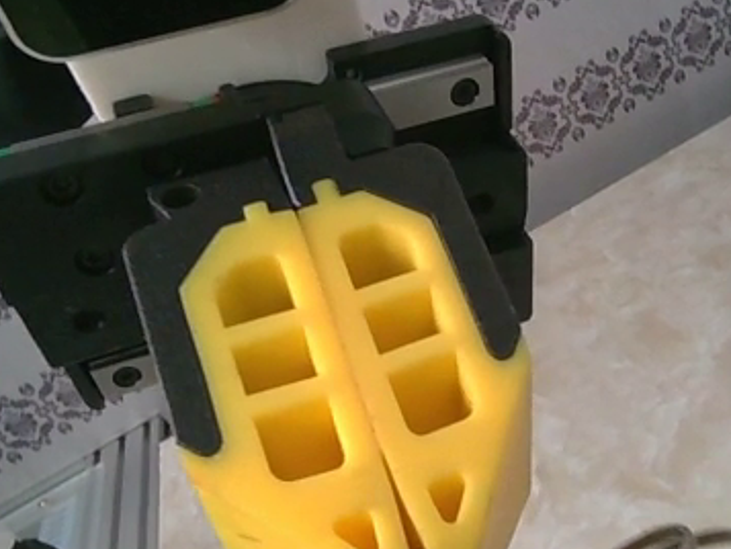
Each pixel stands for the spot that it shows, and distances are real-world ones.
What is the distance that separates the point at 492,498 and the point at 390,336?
28 mm

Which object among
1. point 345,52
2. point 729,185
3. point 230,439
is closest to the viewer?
point 230,439

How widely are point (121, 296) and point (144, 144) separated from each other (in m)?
0.03

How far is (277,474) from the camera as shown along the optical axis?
0.11 metres

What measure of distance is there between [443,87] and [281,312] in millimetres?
59

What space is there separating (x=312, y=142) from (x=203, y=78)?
38 mm

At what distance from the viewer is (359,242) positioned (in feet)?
0.41

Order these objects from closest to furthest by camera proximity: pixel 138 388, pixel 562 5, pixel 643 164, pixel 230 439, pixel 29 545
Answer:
pixel 230 439, pixel 138 388, pixel 29 545, pixel 562 5, pixel 643 164

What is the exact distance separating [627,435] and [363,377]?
46.0cm

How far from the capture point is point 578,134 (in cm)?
80.7

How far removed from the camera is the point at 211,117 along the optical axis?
141 mm

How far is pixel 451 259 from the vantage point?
0.12 m

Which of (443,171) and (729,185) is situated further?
(729,185)

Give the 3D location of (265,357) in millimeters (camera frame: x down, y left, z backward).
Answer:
(12, 14, -116)

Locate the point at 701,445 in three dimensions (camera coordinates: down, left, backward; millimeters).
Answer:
(108, -213, -490)

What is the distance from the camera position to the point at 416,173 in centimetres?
12.9

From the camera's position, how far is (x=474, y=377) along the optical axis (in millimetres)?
112

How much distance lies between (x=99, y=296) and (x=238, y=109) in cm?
4.3

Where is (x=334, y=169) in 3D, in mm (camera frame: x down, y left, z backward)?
(-17, 5, -130)

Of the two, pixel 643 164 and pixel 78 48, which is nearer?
pixel 78 48

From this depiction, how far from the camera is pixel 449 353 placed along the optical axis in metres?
0.11

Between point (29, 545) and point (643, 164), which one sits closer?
point (29, 545)

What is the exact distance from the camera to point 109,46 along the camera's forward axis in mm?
134
